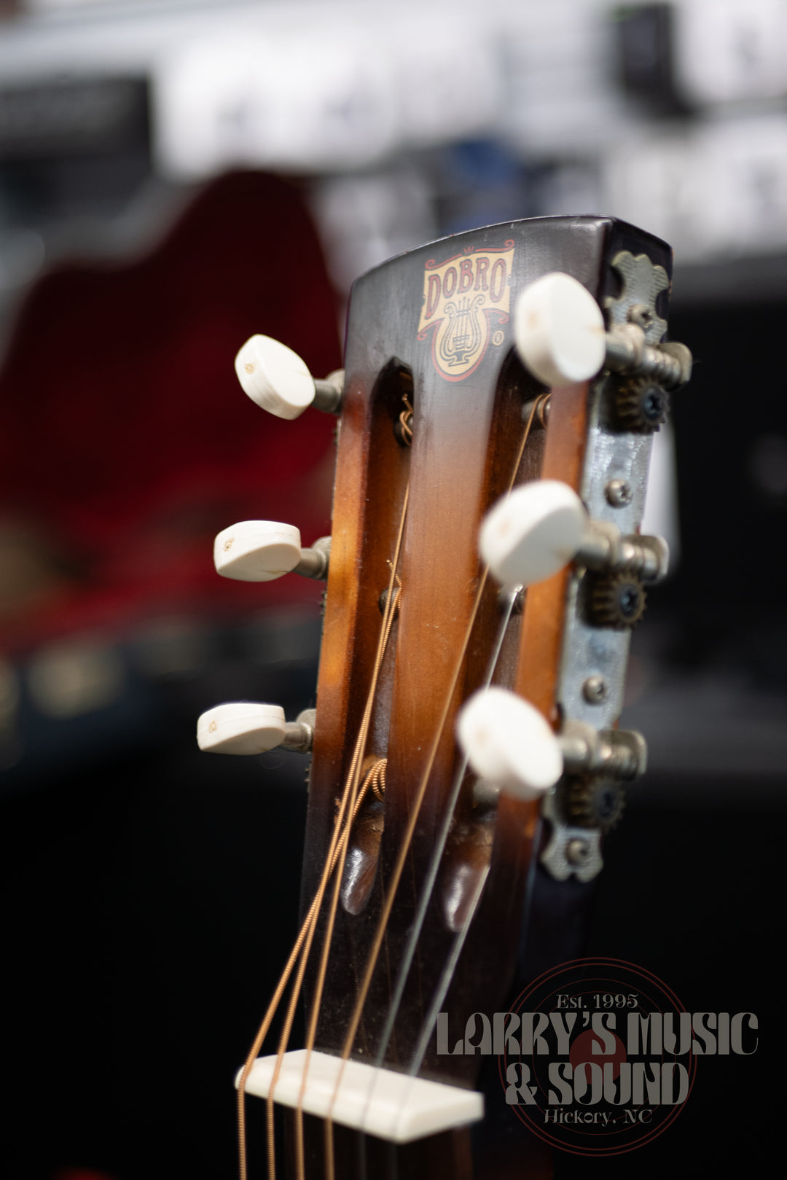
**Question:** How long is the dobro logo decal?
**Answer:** Around 0.026m, longest side.

